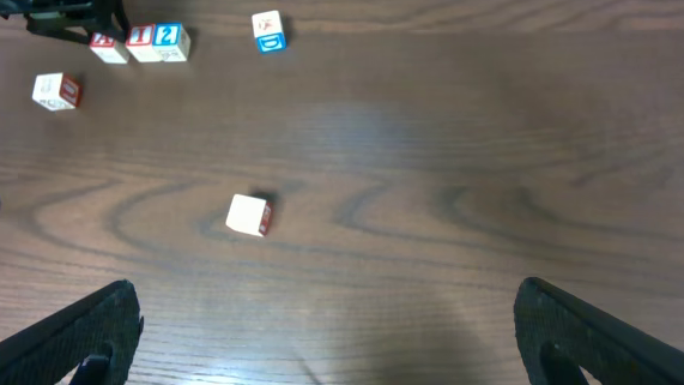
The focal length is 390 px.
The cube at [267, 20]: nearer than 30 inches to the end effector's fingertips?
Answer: yes
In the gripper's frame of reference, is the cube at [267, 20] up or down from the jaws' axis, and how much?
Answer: up: 1.6 inches
